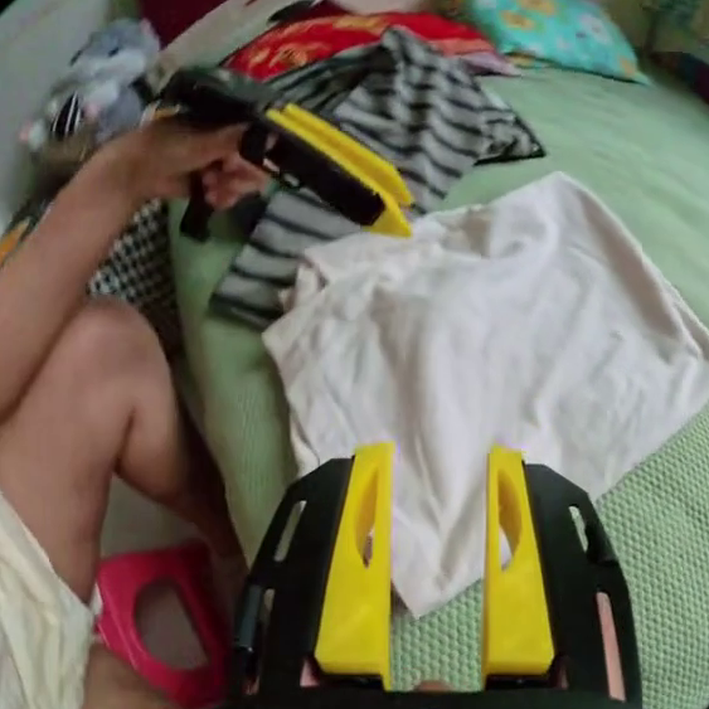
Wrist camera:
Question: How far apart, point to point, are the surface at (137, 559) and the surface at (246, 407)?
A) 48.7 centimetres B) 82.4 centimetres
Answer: A

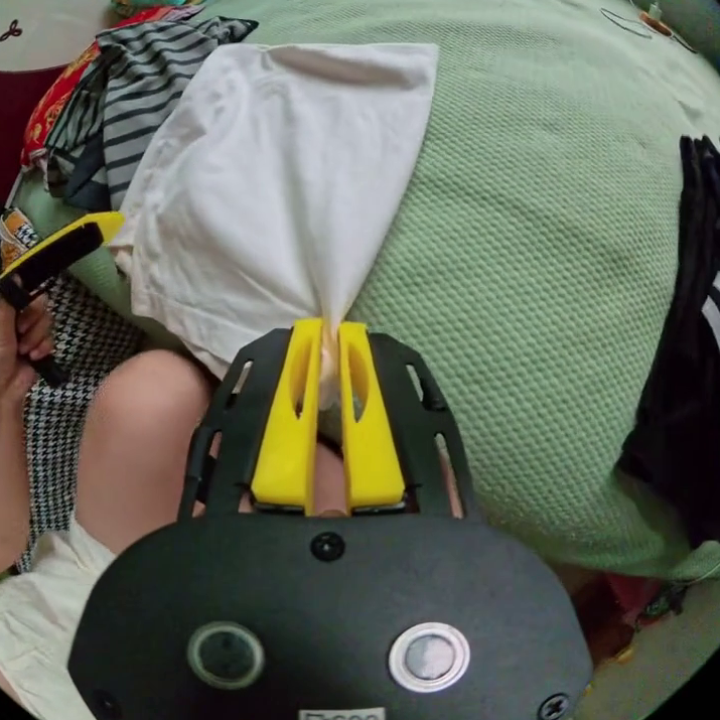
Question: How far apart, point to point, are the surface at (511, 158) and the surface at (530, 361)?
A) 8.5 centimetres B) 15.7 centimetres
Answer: B

